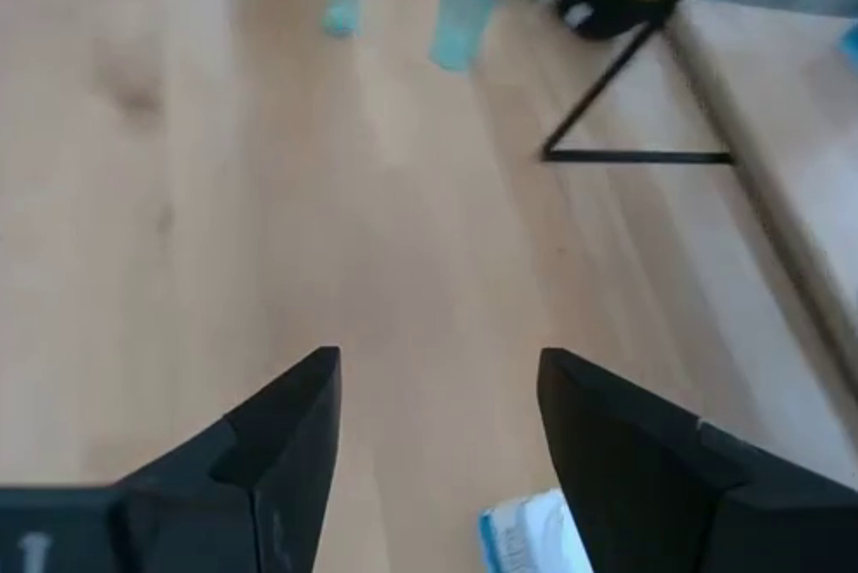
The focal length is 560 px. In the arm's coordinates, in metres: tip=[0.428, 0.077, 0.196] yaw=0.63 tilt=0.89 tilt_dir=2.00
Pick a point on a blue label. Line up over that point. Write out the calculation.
Blue label: pixel (538, 546)
Where the gripper would land: (308, 506)
Offset right in the image ≈ 0.094 m
Offset up in the image ≈ -0.022 m
Image right, in the arm's axes = (cos(yaw), sin(yaw)) = (cos(0.63), sin(0.63)) = (0.808, 0.589)
Image up, in the arm's axes = (-sin(yaw), cos(yaw)) = (-0.589, 0.808)
Move = offset right * image right + offset up * image up = 0.094 * (0.808, 0.589) + (-0.022) * (-0.589, 0.808) = (0.089, 0.038) m
Goal = tip + move = (0.428, 0.077) + (0.089, 0.038) = (0.517, 0.115) m
Distance to move = sqrt(0.089^2 + 0.038^2) = 0.097 m
Lined up before moving (within 0.02 m)? 0.097 >= 0.02, so no
